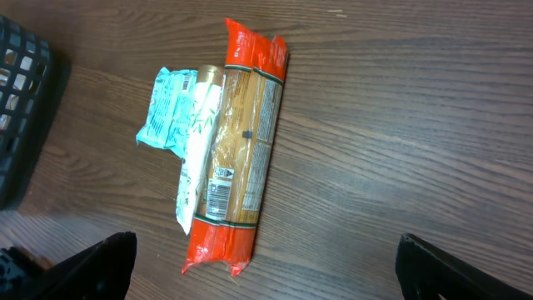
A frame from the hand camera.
Align with the teal packet at (161, 133): left or right?

left

distance from camera to the teal packet at (161, 133), in centimeters?

37.9

